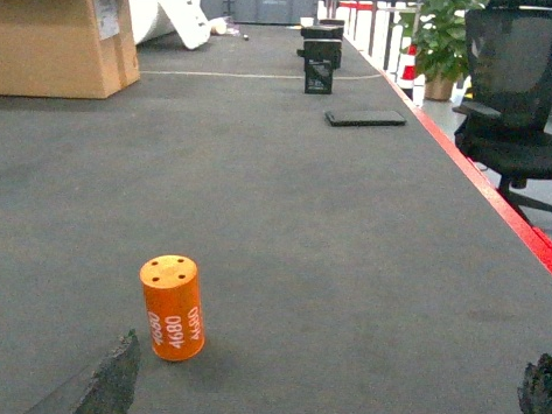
<question>Can u tell how long the orange cap @ (172, 306) is
Use a full sentence.</question>
<answer>The longest side of the orange cap @ (172, 306) is approximately 9.0 centimetres.</answer>
<question>Across, is the orange cap @ (172, 306) bigger than 2 centimetres?</question>
<answer>Yes.</answer>
<question>Checking: how far is the red strip @ (530, 244) from my camera right now? Use a full sentence.</question>
<answer>The camera is separated from the red strip @ (530, 244) by 58.7 centimetres.</answer>
<question>What depth would a depth sensor at the camera report for the orange cap @ (172, 306)? Use a full sentence.</question>
<answer>The camera is separated from the orange cap @ (172, 306) by 36.3 centimetres.</answer>
